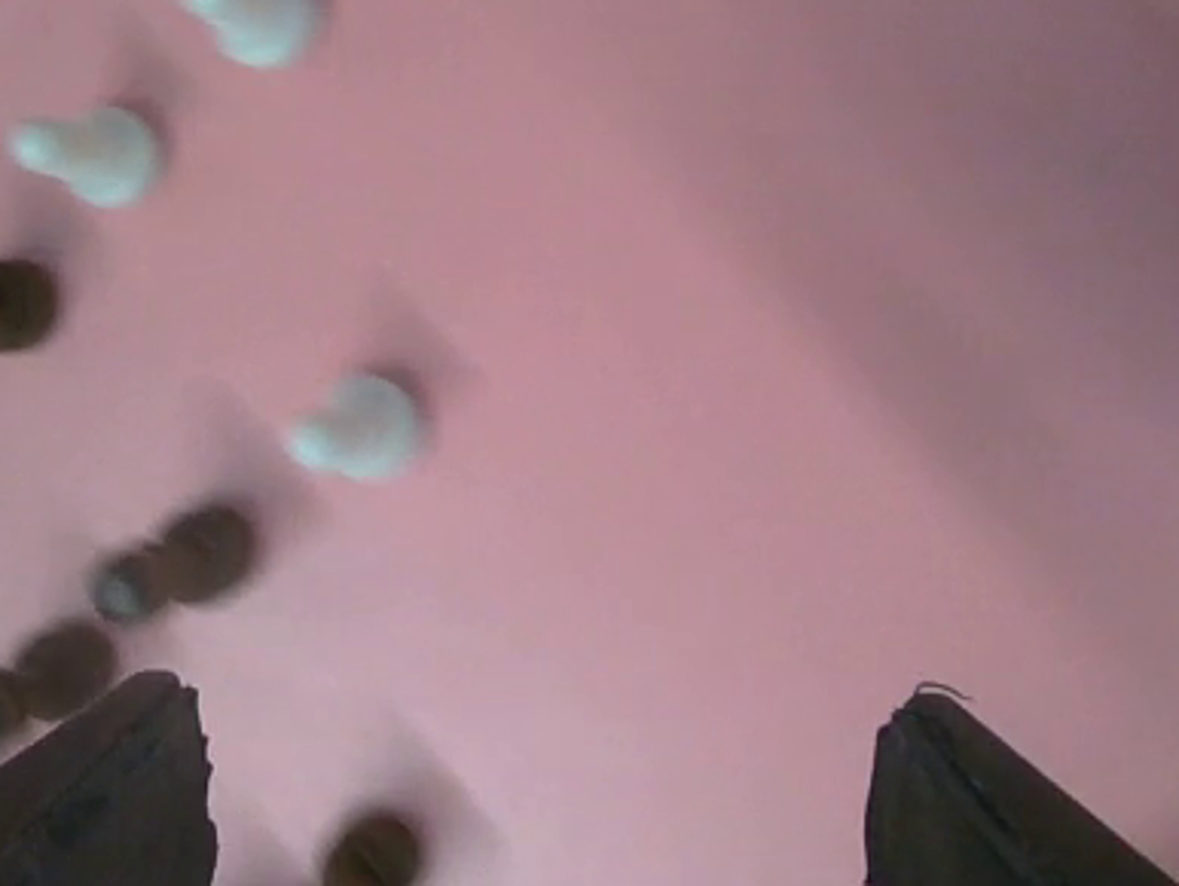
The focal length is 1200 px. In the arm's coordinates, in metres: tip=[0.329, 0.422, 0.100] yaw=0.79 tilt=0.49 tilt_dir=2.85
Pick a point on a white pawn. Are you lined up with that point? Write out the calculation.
White pawn: pixel (102, 154)
Where the gripper would land: (688, 555)
Error right in the image ≈ -0.087 m
Error up in the image ≈ 0.058 m
Image right, in the arm's axes = (cos(yaw), sin(yaw)) = (cos(0.79), sin(0.79)) = (0.704, 0.710)
Image up, in the arm's axes = (-sin(yaw), cos(yaw)) = (-0.710, 0.704)
Move = error right * image right + error up * image up = -0.087 * (0.704, 0.710) + 0.058 * (-0.710, 0.704) = (-0.102, -0.021) m
Target = tip + move = (0.329, 0.422) + (-0.102, -0.021) = (0.227, 0.401) m
Length of the move = sqrt((-0.102)^2 + (-0.021)^2) = 0.104 m
Lined up (within 0.02 m)? 0.104 >= 0.02, so no
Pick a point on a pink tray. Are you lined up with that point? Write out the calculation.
Pink tray: pixel (911, 270)
Where the gripper would land: (688, 555)
Error right in the image ≈ 0.031 m
Error up in the image ≈ 0.040 m
Image right, in the arm's axes = (cos(yaw), sin(yaw)) = (cos(0.79), sin(0.79)) = (0.704, 0.710)
Image up, in the arm's axes = (-sin(yaw), cos(yaw)) = (-0.710, 0.704)
Move = error right * image right + error up * image up = 0.031 * (0.704, 0.710) + 0.040 * (-0.710, 0.704) = (-0.007, 0.050) m
Target = tip + move = (0.329, 0.422) + (-0.007, 0.050) = (0.322, 0.472) m
Length of the move = sqrt((-0.007)^2 + 0.050^2) = 0.050 m
Lined up (within 0.02 m)? 0.050 >= 0.02, so no
